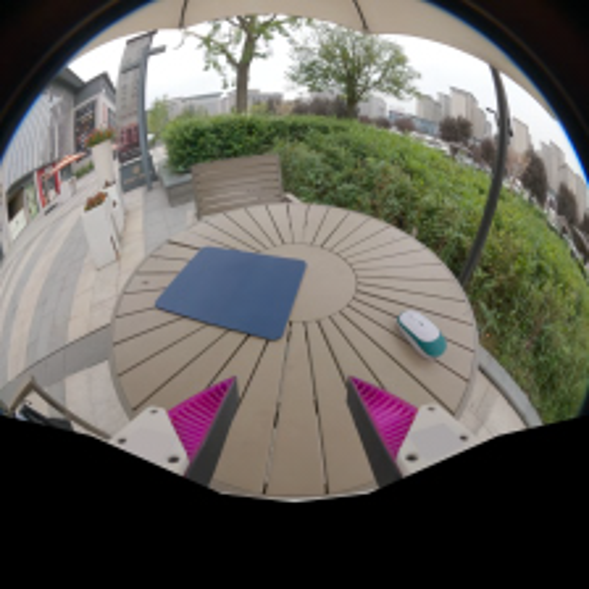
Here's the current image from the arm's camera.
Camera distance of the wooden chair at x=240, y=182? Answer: 1.050 metres
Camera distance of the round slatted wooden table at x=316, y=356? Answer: 0.333 metres
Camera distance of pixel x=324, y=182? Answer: 2.287 metres
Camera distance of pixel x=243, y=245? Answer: 0.548 metres
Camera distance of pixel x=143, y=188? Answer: 3.454 metres
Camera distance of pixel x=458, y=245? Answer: 1.267 metres
